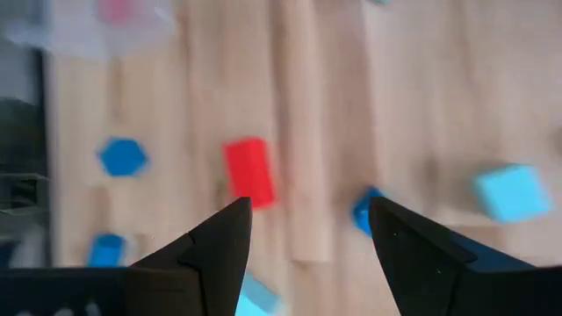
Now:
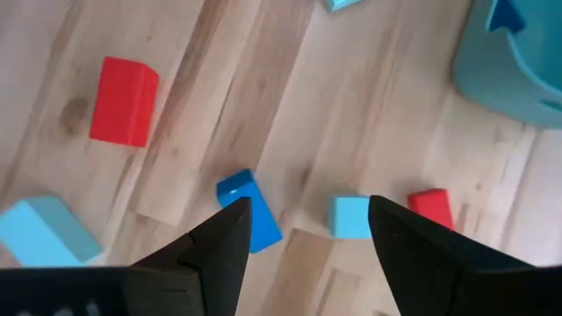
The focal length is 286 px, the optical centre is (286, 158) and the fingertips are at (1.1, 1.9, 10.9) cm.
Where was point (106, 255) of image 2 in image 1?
[286, 304]
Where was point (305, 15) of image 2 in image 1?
[359, 20]
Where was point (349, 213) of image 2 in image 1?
[504, 190]
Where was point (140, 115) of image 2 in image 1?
[263, 180]
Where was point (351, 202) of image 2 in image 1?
[501, 178]
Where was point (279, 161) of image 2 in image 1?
[399, 164]
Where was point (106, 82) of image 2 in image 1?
[231, 164]
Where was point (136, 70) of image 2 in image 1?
[246, 145]
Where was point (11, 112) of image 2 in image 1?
[183, 211]
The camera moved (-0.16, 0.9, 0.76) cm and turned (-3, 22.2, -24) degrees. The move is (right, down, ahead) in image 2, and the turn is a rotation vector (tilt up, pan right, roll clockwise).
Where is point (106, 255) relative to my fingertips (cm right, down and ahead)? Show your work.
Same point in image 1: (286, 304)
Lens distortion: small
Without the rotation = (286, 304) rotated by (3, -22.2, 24) degrees = (109, 264)
Shift in y = 264 - 255 = 9 px, too small to triangulate
Estimated depth ≈ 22.8 cm
Right of the camera ≈ -14.6 cm
Down from the camera ≈ 7.9 cm
From the fingertips = (right, down, depth) - fingertips = (-14.6, 7.9, 22.8) - (1.1, 1.9, 10.9) = (-15.7, 6.0, 11.9) cm
Would closing now pinch that exact spot? no
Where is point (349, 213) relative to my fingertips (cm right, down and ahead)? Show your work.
Same point in image 1: (504, 190)
Lens distortion: small
Without the rotation = (504, 190) rotated by (3, -22.2, 24) degrees = (343, 221)
Shift in y = 221 - 213 = 8 px, too small to triangulate
Estimated depth ≈ 21.0 cm
Right of the camera = (x - centre x) * depth / focal length = (349 - 286) * 21.0 / 286 = 4.6 cm
Down from the camera = (y - centre y) * depth / focal length = (213 - 158) * 21.0 / 286 = 4.0 cm
From the fingertips = (right, down, depth) - fingertips = (4.6, 4.0, 21.0) - (1.1, 1.9, 10.9) = (3.5, 2.1, 10.1) cm
Would closing now pinch that exact spot? no
